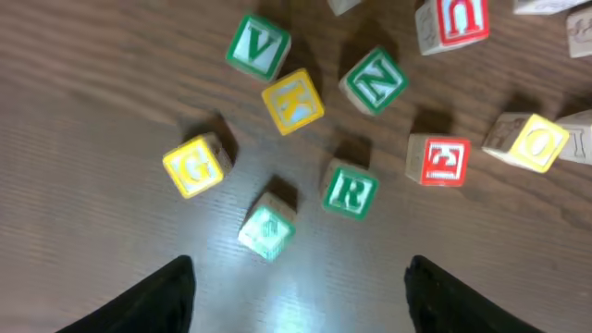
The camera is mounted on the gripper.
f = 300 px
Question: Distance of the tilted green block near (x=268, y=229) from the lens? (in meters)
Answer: 0.200m, roughly.

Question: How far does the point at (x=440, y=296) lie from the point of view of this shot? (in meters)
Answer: It's roughly 0.074m from the lens.

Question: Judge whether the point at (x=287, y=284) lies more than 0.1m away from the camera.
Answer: yep

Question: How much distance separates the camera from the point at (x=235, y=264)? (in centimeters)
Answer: Its depth is about 23.7cm.

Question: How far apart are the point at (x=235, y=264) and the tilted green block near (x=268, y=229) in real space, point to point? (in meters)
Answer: My estimate is 0.059m.

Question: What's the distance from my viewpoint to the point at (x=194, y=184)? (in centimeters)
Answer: The point at (x=194, y=184) sits about 19.3cm away.

